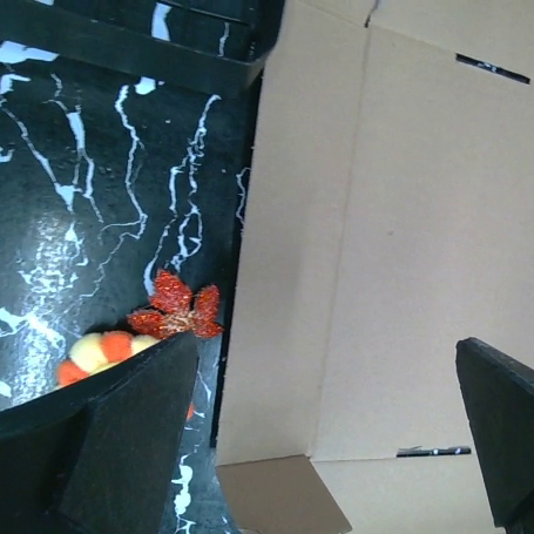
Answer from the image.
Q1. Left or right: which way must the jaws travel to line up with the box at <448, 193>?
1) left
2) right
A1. 2)

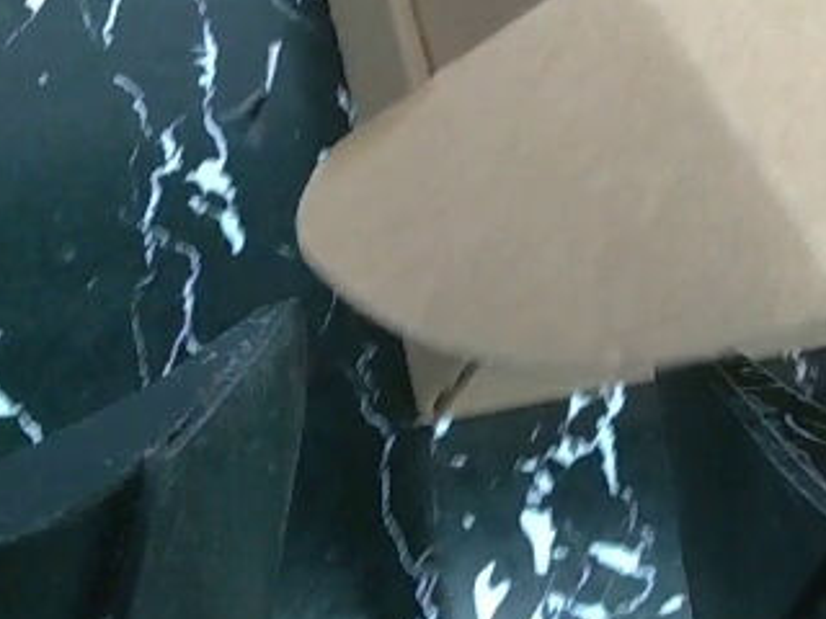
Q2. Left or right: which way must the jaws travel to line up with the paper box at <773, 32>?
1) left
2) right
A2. 2)

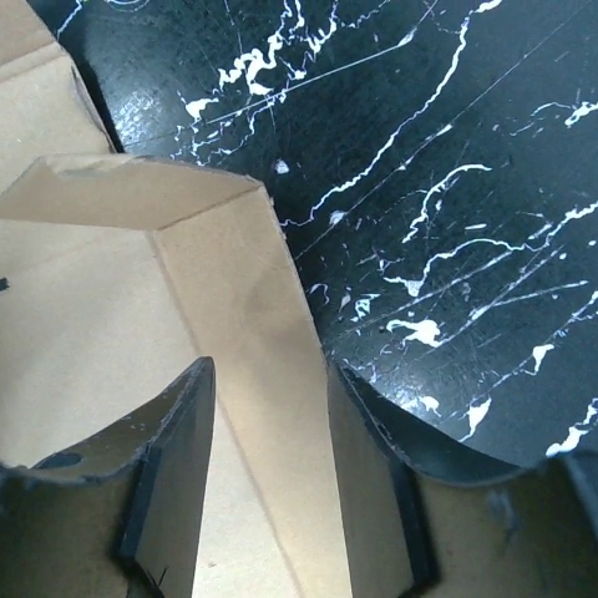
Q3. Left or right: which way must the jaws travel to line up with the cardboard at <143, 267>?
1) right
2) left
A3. 2)

